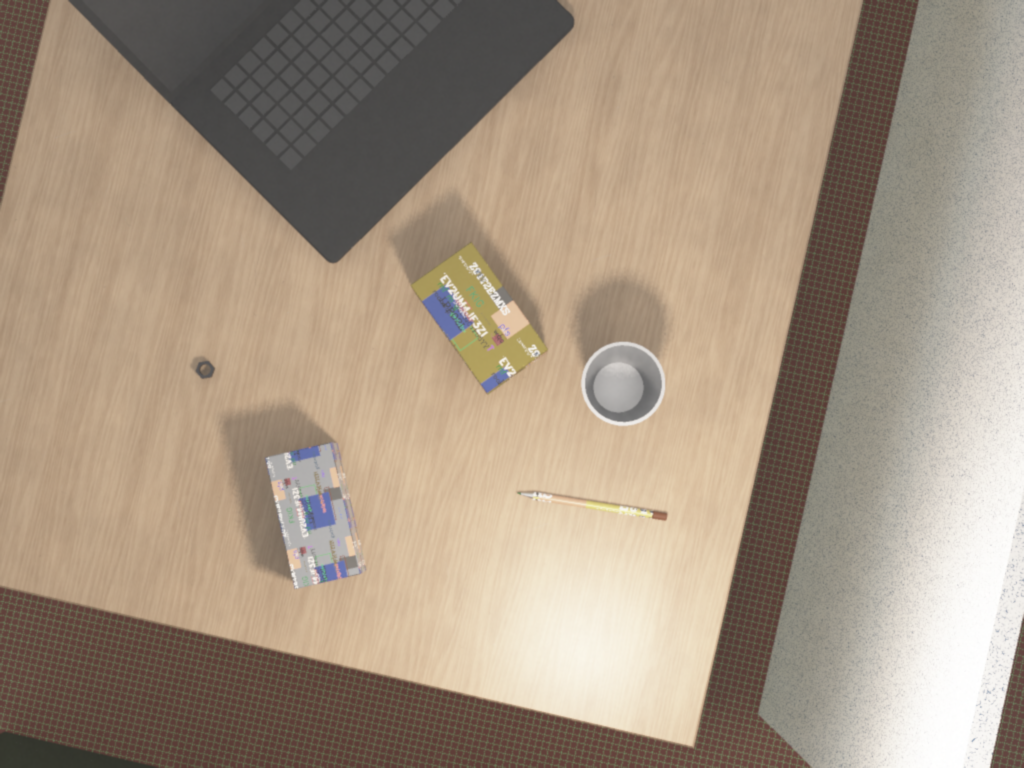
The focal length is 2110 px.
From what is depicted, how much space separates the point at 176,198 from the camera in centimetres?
205.6

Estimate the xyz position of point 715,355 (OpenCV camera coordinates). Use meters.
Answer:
(0.198, -0.028, 2.050)

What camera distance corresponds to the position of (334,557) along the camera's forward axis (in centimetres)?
196.2

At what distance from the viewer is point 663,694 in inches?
80.17

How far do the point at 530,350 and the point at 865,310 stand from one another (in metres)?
0.720

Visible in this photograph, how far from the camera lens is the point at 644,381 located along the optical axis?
6.680 ft

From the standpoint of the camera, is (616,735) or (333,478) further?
(616,735)

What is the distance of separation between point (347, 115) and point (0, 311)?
0.388m

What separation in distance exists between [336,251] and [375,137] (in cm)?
11.7

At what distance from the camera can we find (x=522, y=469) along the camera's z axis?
2045 millimetres

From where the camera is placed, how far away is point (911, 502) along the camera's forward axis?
6.564 feet

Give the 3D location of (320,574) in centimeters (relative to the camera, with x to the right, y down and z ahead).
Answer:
(-17.8, 17.7, 196.1)

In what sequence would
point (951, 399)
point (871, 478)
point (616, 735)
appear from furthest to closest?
1. point (616, 735)
2. point (871, 478)
3. point (951, 399)

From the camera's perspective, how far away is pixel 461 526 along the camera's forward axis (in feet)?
6.702

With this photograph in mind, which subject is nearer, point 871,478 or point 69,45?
point 69,45

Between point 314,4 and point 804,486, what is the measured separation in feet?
3.273

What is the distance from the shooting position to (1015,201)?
1845 mm
